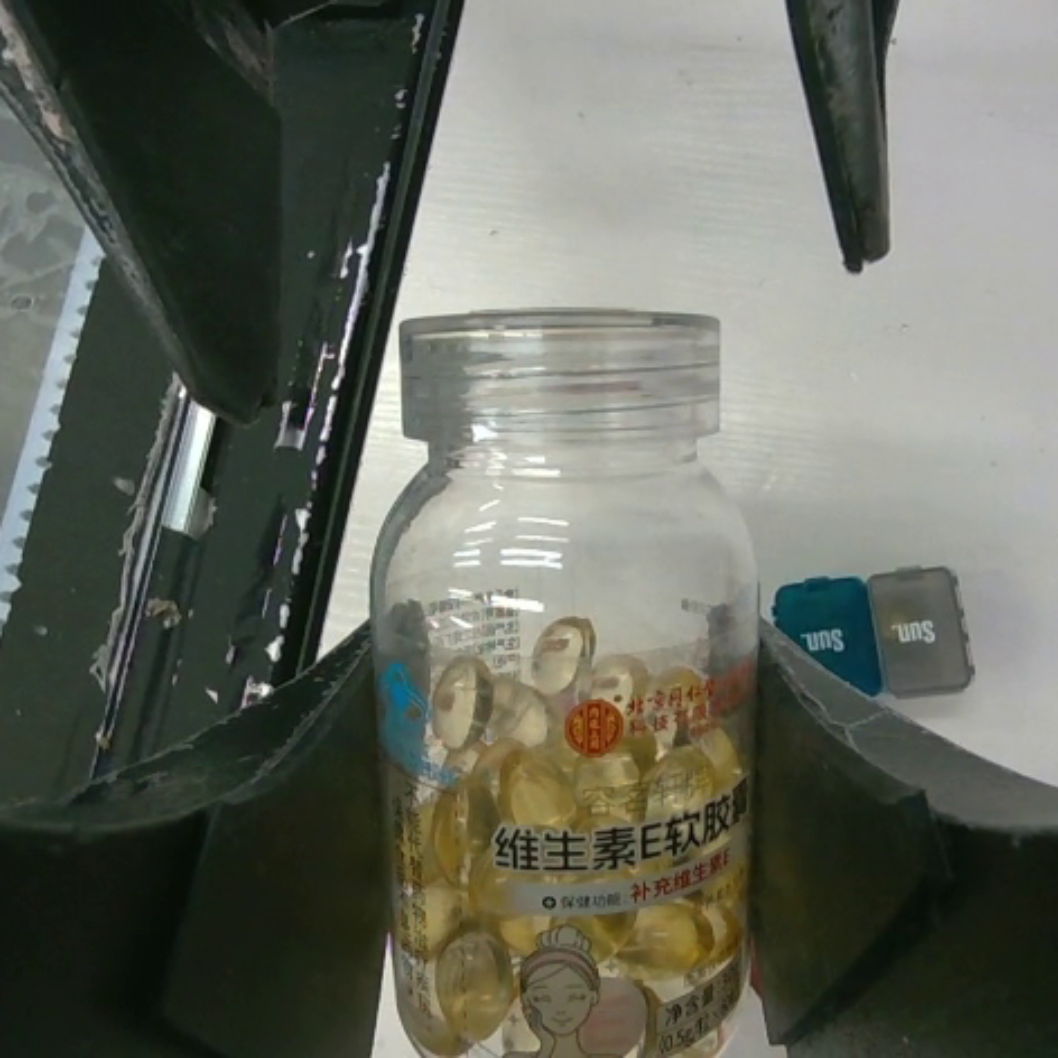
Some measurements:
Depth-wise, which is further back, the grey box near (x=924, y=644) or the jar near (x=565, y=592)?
The grey box
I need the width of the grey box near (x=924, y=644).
~2.8 centimetres
